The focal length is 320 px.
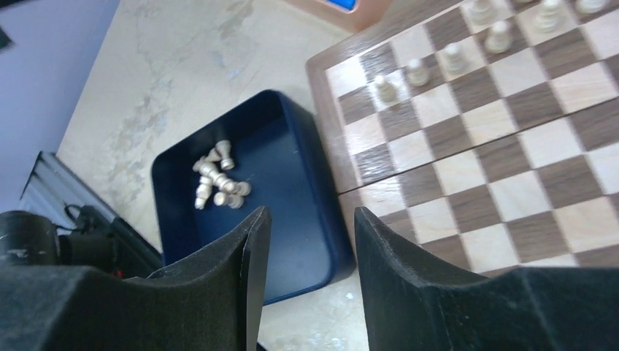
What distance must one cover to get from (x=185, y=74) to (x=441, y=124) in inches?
13.80

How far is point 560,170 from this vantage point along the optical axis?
0.701ft

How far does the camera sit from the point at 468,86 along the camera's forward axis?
24.8 centimetres

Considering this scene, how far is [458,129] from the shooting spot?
247 millimetres

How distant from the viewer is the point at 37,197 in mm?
557

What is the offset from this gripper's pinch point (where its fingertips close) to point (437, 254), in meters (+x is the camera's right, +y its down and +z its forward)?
(0.095, 0.041, 0.091)

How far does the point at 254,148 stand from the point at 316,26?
5.98 inches

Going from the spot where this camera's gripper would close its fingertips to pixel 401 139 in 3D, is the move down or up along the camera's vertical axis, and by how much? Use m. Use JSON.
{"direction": "up", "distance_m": 0.050}

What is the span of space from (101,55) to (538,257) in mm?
670

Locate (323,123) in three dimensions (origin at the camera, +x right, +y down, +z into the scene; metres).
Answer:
(0.008, -0.054, 0.300)

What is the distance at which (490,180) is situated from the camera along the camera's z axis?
9.11 inches

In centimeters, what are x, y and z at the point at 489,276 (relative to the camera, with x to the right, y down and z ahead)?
(12.4, 6.8, 22.4)

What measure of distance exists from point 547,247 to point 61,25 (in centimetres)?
71.6

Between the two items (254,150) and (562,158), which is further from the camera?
(254,150)

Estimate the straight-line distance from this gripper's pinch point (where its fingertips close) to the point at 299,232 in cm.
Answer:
17.5

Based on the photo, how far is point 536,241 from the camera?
214 millimetres

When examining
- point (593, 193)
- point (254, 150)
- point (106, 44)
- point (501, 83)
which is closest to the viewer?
point (593, 193)

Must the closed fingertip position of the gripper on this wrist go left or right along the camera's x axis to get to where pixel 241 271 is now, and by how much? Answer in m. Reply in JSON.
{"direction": "left", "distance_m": 0.019}

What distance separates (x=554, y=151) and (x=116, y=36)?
630mm

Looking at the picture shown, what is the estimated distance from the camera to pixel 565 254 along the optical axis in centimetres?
20.6

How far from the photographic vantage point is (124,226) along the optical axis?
44.2cm

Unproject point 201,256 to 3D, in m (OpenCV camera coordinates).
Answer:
(-0.032, 0.021, 0.088)

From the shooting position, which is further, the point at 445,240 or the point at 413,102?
the point at 413,102

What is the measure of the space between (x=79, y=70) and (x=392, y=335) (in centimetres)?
68.7

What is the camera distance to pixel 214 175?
0.361 meters

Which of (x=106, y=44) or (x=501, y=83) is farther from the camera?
(x=106, y=44)

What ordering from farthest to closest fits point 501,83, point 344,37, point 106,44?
point 106,44 → point 344,37 → point 501,83
